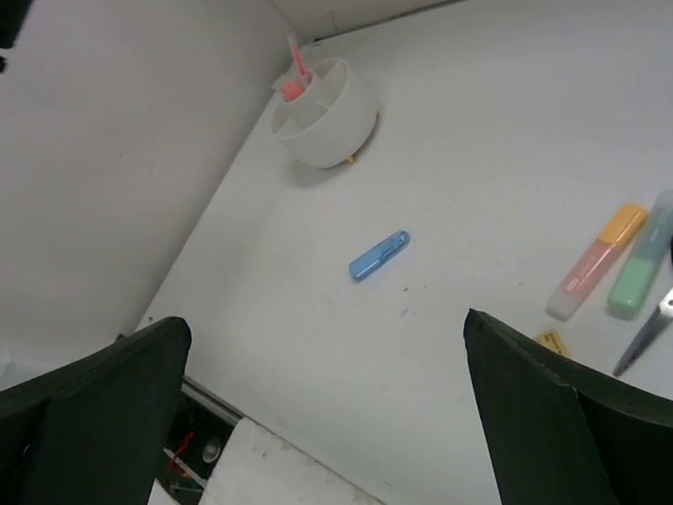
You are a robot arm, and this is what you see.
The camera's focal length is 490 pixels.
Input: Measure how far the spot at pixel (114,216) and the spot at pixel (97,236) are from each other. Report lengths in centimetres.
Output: 4.5 centimetres.
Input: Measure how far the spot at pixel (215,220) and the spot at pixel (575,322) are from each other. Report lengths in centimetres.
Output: 65.8 centimetres.
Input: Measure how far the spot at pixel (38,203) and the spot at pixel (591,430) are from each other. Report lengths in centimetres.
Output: 87.2 centimetres.
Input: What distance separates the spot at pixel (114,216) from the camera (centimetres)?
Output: 85.5 centimetres.
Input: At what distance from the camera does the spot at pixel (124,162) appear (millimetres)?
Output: 858 millimetres.
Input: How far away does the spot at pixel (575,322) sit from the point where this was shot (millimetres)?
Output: 413 millimetres.
